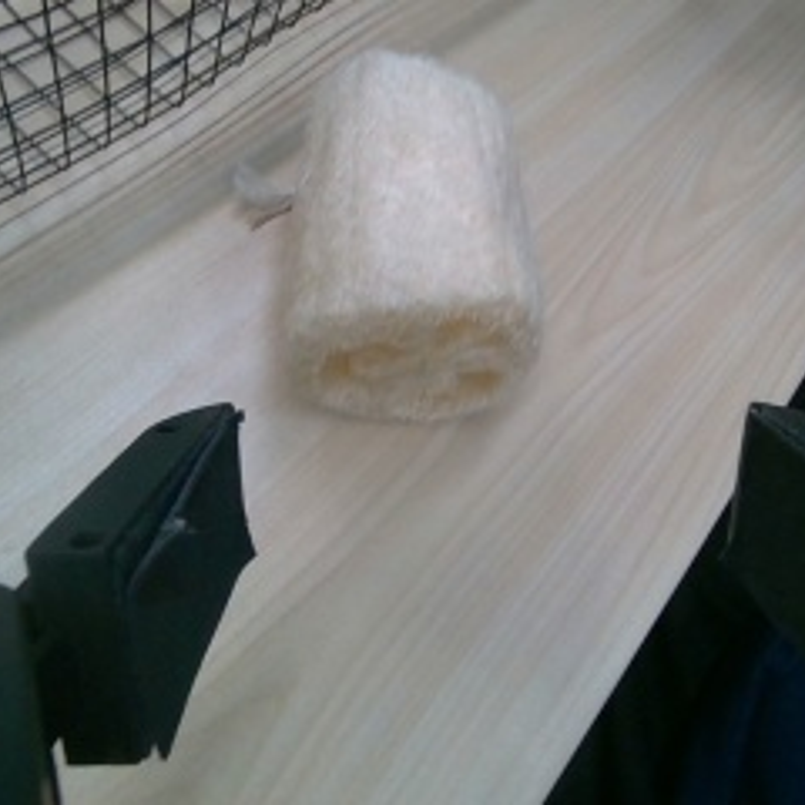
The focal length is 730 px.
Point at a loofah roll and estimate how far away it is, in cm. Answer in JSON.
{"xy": [410, 306], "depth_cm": 15.1}
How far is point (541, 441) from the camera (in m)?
0.221
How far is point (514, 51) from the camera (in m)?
0.277
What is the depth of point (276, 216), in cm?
21.8
